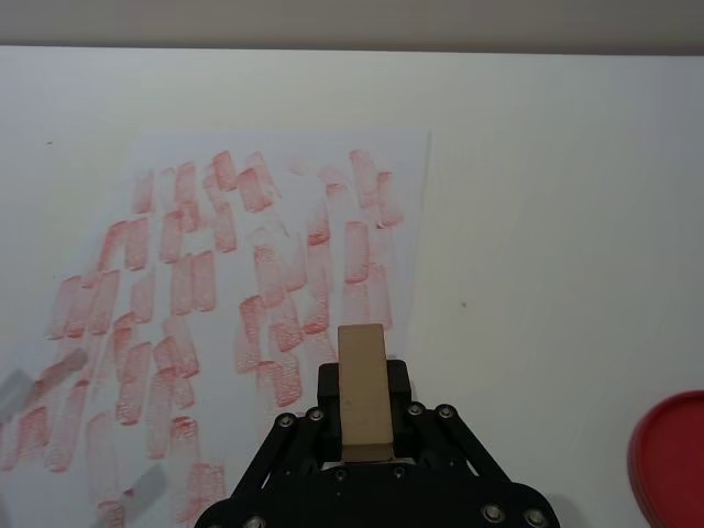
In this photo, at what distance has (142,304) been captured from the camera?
0.794 feet

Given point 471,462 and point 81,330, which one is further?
point 81,330

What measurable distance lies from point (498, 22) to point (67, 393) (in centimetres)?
35.8

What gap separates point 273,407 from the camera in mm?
197

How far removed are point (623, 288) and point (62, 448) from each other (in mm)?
276

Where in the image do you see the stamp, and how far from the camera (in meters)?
(363, 389), 0.156 meters

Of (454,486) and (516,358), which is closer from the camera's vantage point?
(454,486)

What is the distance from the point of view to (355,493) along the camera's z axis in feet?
0.368

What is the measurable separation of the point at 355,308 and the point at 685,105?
9.65 inches

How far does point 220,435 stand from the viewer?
7.60 inches

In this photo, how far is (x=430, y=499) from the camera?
0.358ft

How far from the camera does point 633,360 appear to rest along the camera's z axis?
189 mm

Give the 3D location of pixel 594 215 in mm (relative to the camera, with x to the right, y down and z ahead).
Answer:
(133, -27, 234)

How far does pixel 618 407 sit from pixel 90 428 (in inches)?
9.33

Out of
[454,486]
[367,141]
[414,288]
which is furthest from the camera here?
[367,141]

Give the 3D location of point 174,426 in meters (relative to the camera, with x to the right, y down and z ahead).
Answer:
(-0.081, 0.075, 0.198)

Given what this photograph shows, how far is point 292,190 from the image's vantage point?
0.276 meters

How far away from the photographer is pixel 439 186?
26.1 centimetres
